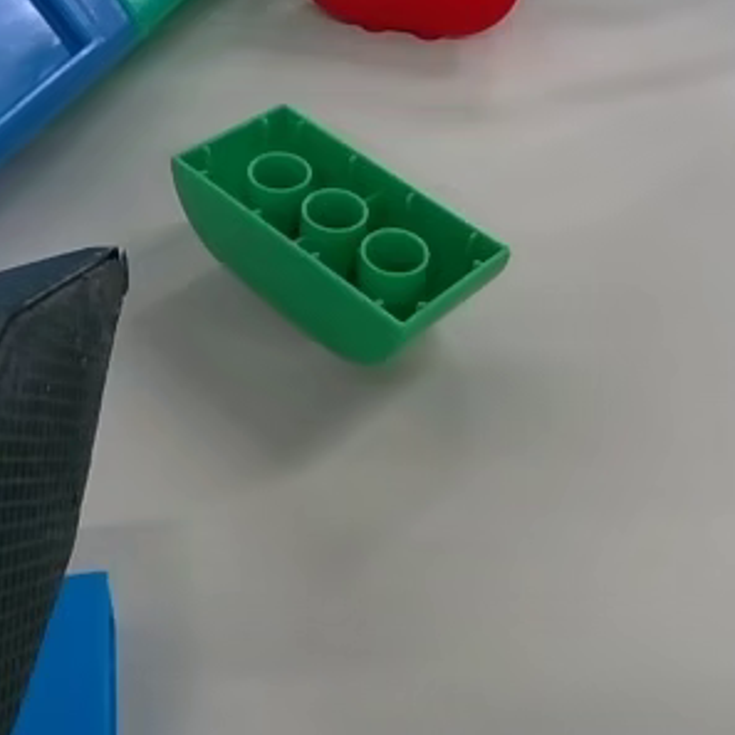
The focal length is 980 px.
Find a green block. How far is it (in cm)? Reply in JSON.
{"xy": [362, 258], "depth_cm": 17.8}
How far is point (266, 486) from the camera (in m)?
0.171
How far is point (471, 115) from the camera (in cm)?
26.2
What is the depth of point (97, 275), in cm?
9.4
